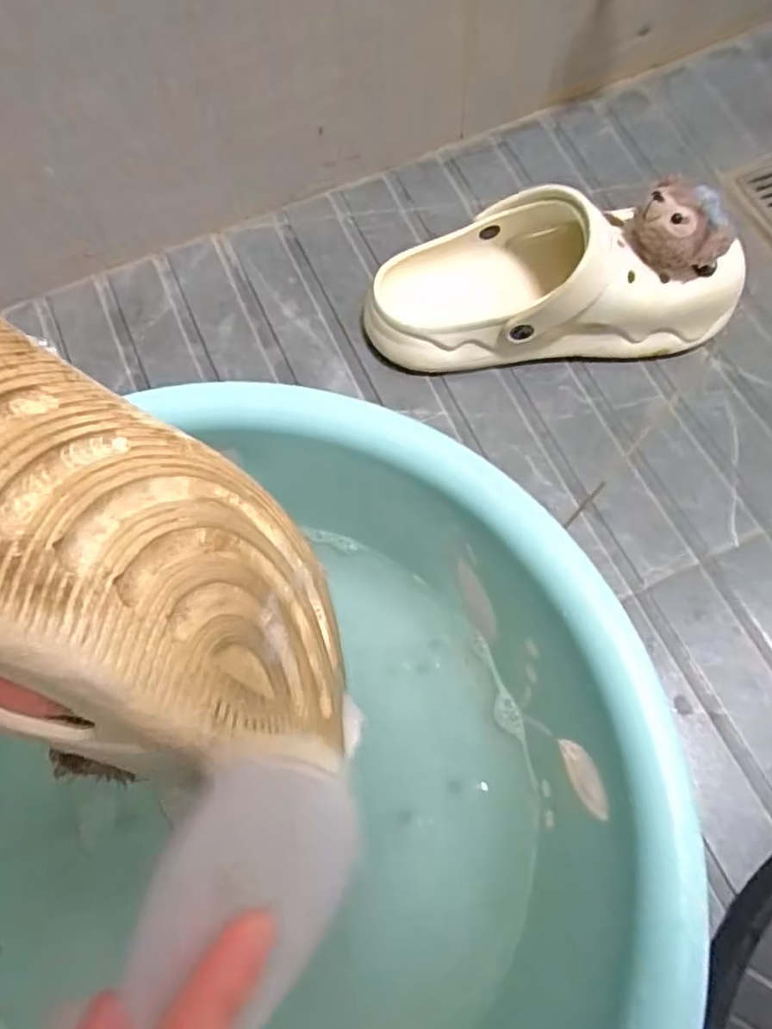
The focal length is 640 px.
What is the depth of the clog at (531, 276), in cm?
44.4
